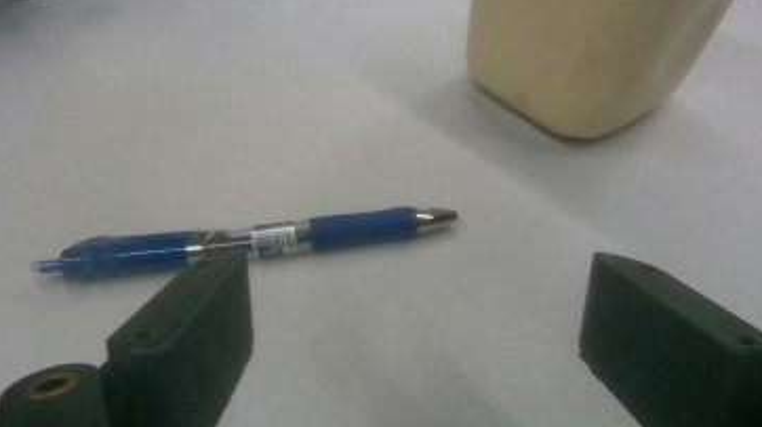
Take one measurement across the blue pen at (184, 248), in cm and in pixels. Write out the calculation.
True size ≈ 14.7 cm
Opposite edges: (34, 264), (451, 222)
Size in pixels = √((451 - 34)² + (264 - 222)²) = 419 px
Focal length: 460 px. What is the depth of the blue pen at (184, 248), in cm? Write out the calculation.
Distance from the camera = focal length × true size / size in pixels = 460 × 14.7 / 419 = 16.1 cm
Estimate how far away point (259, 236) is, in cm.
15.9
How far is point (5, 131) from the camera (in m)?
0.213
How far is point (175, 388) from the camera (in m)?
0.064
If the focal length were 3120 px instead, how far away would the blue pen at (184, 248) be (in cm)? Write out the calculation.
Distance from the camera = focal length × true size / size in pixels = 3120 × 14.7 / 419 = 109.5 cm
